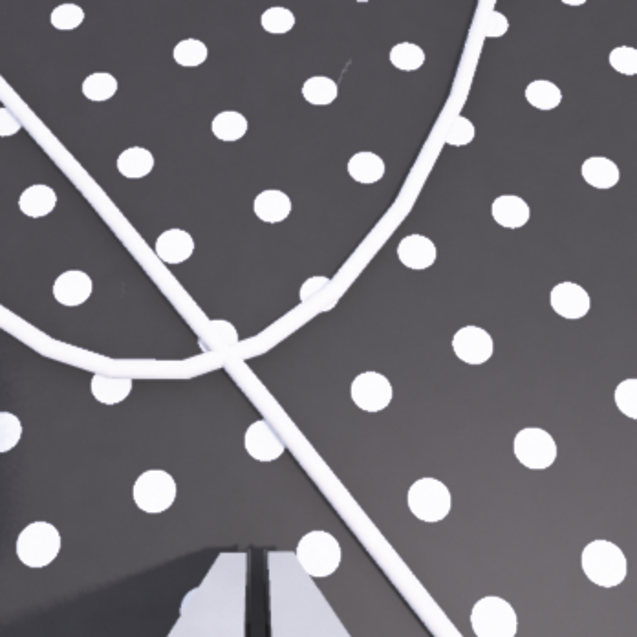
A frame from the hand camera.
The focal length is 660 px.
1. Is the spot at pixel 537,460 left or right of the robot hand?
I'd say right.
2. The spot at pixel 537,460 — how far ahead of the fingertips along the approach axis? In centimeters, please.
Estimated 1.2 cm.
